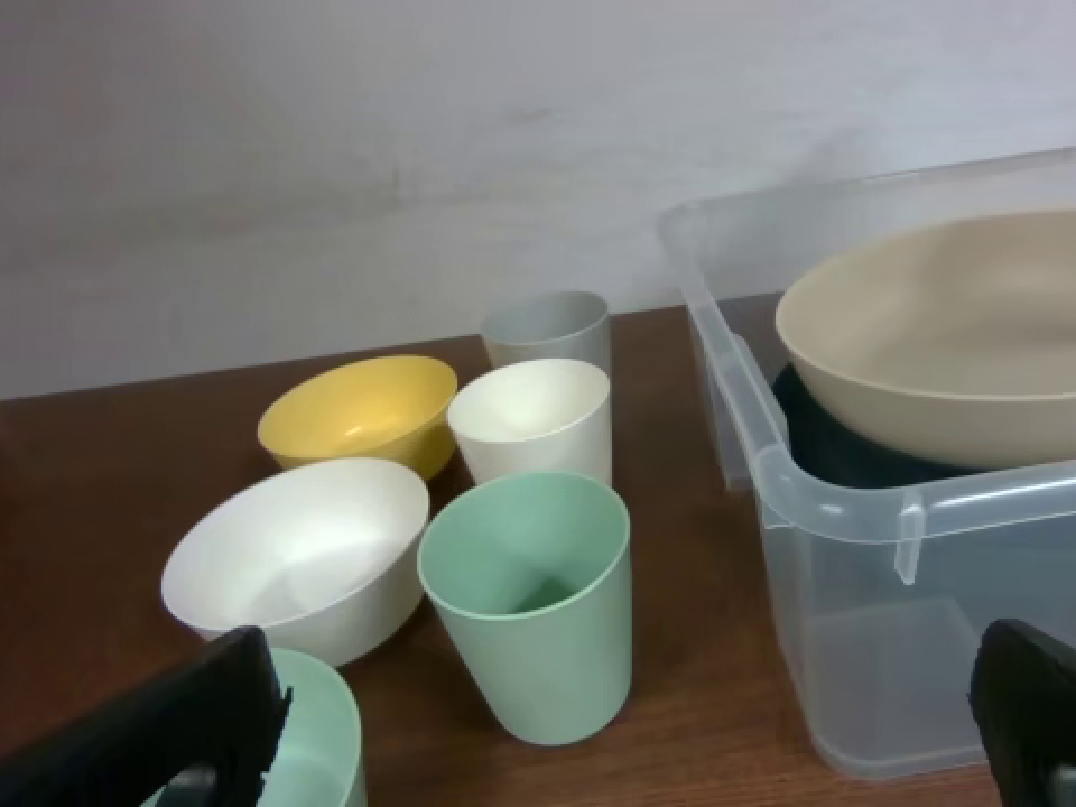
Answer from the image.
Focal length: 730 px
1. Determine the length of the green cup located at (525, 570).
9.7 cm
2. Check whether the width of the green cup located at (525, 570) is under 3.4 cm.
no
